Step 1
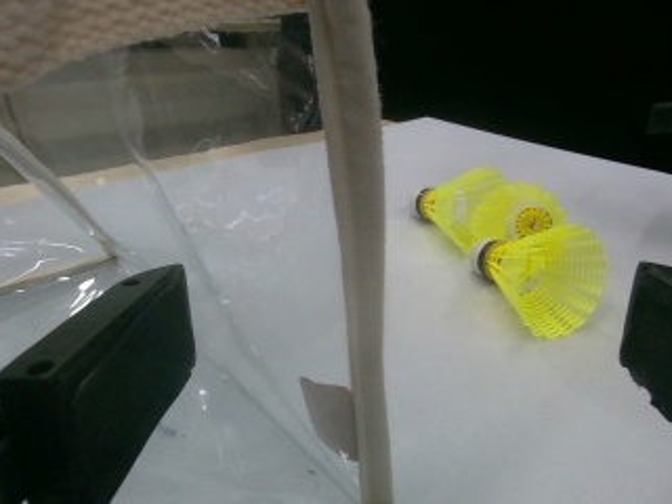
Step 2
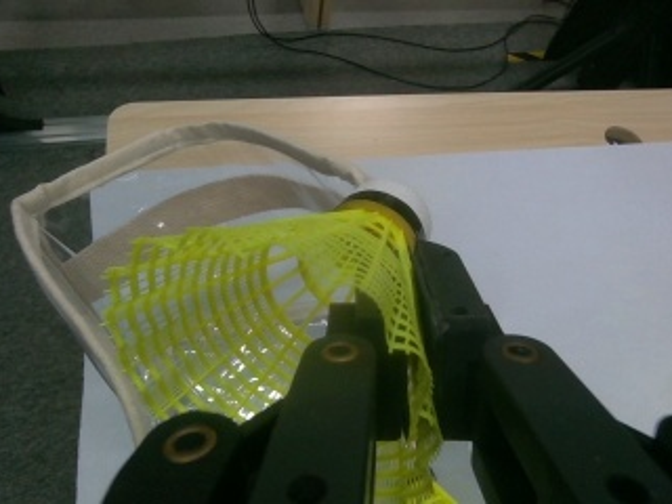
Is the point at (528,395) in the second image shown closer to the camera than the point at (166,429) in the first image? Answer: Yes
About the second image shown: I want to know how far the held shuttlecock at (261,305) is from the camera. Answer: 17.1 centimeters
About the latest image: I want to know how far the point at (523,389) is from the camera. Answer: 6.2 centimeters
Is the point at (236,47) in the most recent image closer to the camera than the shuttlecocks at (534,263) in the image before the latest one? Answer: No
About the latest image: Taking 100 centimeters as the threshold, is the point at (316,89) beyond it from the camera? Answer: Yes
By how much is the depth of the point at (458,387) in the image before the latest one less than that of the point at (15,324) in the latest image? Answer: 78.6 centimeters
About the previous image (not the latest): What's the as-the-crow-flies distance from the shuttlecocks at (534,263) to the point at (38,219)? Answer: 36.6 centimeters
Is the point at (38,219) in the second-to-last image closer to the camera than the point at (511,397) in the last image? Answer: No
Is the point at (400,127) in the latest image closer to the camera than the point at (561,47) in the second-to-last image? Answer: Yes
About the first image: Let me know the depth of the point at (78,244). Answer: 33.1 centimeters
